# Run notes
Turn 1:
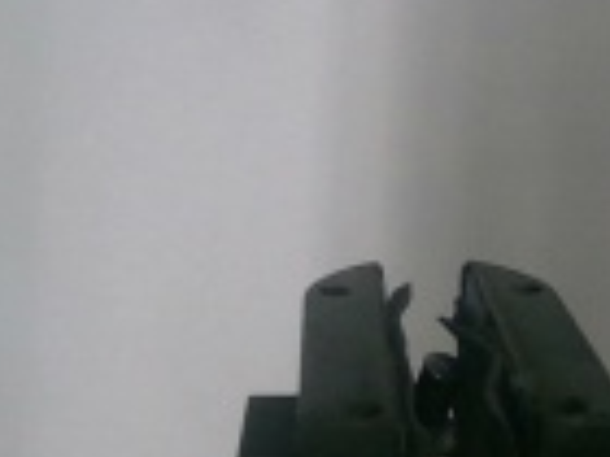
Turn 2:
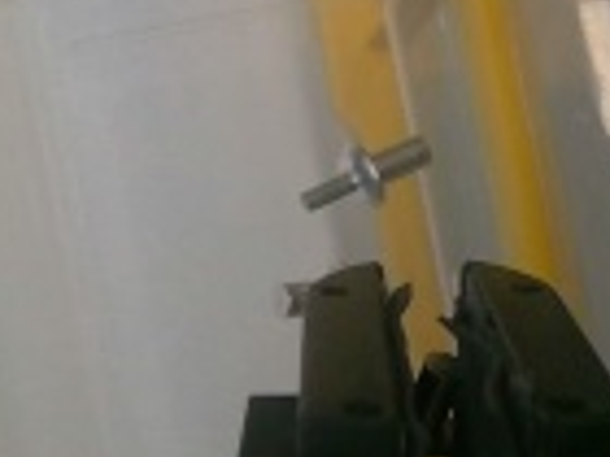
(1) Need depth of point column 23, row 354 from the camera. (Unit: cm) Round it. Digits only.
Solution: 25
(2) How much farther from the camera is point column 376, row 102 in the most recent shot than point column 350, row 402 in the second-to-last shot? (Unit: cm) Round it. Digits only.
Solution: 16
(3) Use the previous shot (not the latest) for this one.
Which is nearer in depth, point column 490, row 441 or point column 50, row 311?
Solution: point column 490, row 441
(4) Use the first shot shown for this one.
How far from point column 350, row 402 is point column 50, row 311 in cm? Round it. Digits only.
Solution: 18
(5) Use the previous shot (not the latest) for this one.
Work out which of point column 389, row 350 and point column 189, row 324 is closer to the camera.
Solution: point column 389, row 350
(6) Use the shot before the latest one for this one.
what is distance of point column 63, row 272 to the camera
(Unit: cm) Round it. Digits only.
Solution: 25
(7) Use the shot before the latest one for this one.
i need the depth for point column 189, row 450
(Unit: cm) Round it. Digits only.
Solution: 25
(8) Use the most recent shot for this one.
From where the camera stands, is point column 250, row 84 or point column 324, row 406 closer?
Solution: point column 324, row 406
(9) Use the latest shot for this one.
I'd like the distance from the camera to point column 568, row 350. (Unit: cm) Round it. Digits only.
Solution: 9
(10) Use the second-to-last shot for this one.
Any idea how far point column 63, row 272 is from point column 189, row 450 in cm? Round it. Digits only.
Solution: 6
